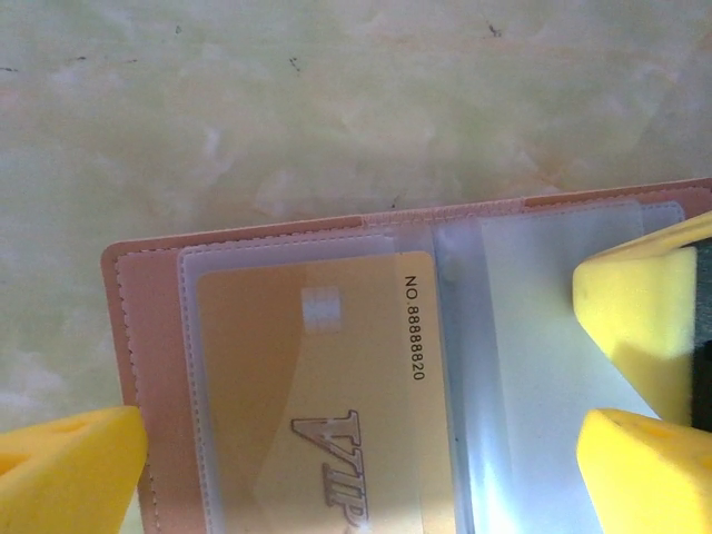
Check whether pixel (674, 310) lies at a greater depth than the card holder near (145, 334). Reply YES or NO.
NO
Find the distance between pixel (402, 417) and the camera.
about 10.4 cm
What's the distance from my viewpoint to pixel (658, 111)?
about 12.0 cm
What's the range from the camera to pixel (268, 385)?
about 9.9 cm
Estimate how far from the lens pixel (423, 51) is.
about 11.2 cm
